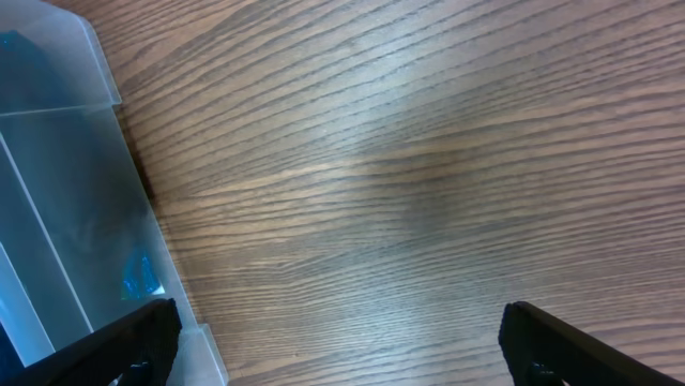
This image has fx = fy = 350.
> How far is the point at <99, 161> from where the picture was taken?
It's 10.3 in away.
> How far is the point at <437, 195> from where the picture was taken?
It's 9.8 in away.
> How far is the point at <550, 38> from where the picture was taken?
It's 8.4 in away.
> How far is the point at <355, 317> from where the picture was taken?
It's 11.3 in away.
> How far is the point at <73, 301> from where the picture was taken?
It's 8.8 in away.
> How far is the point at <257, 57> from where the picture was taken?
It's 9.8 in away.
